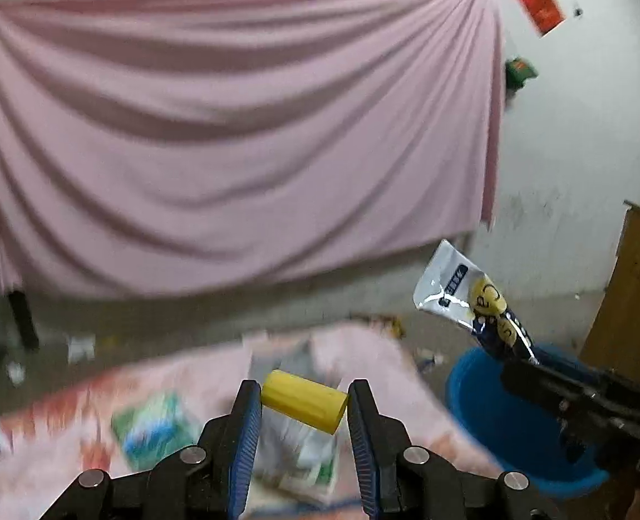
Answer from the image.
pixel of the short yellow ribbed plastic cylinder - x=305, y=408
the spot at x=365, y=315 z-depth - 53.7 inches.
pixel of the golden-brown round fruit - Golden-brown round fruit not found.
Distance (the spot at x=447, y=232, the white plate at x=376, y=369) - Not found.
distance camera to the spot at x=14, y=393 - 28.1 inches.
